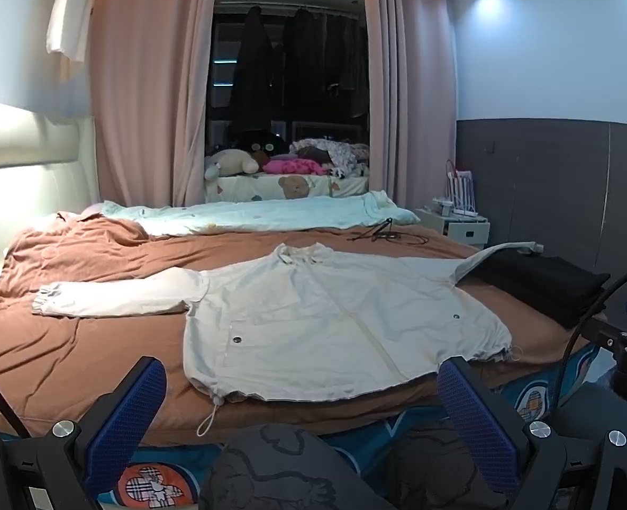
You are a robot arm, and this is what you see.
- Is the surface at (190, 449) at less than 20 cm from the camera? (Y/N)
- N
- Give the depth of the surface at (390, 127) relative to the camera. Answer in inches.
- Around 81 in
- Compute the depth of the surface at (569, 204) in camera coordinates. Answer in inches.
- Around 56 in
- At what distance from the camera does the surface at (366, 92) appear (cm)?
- Around 227 cm
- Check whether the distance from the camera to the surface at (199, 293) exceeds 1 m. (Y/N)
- N
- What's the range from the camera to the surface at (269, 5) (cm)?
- Around 219 cm
